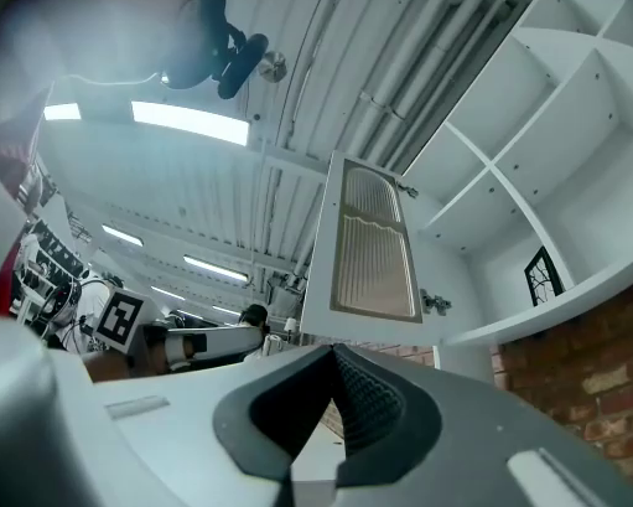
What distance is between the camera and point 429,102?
85.3cm

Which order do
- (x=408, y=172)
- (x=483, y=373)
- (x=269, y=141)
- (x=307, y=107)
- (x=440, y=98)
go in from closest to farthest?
(x=483, y=373) < (x=408, y=172) < (x=440, y=98) < (x=307, y=107) < (x=269, y=141)

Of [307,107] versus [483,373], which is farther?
[307,107]

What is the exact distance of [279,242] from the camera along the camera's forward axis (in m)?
2.870

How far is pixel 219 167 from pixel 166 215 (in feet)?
5.466

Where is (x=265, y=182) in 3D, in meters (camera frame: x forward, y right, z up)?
(2.020, -0.579, 0.790)

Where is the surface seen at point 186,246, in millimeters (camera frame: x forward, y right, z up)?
(3165, -2421, 141)

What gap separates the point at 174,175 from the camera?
206.7 cm

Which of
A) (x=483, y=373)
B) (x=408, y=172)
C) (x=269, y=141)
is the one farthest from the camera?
(x=269, y=141)

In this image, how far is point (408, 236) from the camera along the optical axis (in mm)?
492

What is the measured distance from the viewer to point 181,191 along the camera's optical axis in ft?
7.493

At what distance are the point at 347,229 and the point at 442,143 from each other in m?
0.525

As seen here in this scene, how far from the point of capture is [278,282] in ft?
11.634

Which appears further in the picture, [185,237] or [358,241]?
[185,237]

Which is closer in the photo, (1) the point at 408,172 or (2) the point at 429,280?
(2) the point at 429,280

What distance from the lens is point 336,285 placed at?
13.90 inches

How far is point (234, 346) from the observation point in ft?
0.579

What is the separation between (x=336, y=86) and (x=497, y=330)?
1746mm

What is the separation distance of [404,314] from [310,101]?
1706 mm

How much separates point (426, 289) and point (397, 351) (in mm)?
614

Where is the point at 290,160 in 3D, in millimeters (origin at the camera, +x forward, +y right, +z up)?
(1623, -250, 851)

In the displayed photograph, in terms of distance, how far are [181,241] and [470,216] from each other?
12.343 feet

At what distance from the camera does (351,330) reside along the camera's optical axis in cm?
31.1
